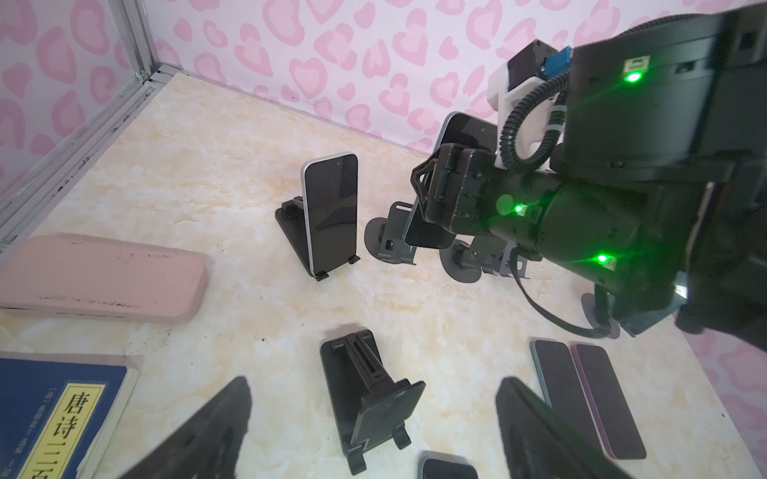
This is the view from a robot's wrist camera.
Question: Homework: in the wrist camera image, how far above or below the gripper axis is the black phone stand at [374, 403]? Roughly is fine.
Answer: Nudge it 132 millimetres down.

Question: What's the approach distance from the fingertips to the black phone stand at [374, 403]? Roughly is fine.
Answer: That'd be 85 millimetres.

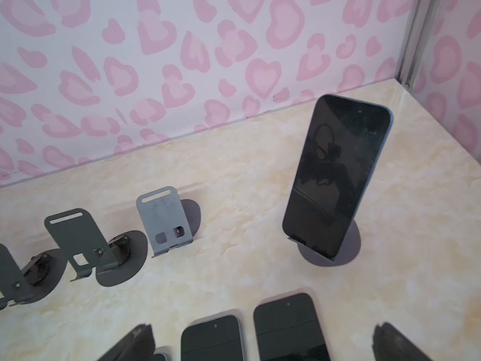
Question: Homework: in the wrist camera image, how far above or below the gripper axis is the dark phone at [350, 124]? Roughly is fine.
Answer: Nudge it 55 millimetres up.

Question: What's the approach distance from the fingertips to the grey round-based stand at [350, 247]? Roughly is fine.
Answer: That'd be 179 millimetres.

